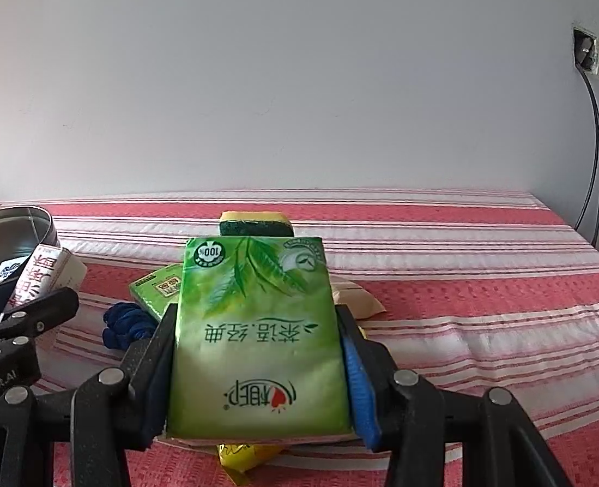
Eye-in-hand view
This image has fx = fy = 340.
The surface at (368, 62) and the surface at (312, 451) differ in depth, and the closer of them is the surface at (312, 451).
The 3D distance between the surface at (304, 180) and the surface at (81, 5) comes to 45.0cm.
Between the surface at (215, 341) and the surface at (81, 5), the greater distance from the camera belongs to the surface at (81, 5).
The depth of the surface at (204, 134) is 44.1cm.
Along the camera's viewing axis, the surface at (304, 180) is 47.3cm out.
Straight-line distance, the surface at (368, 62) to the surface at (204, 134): 24.7cm.
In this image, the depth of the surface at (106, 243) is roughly 34.5cm.
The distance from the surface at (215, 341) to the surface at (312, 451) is 10.2cm.
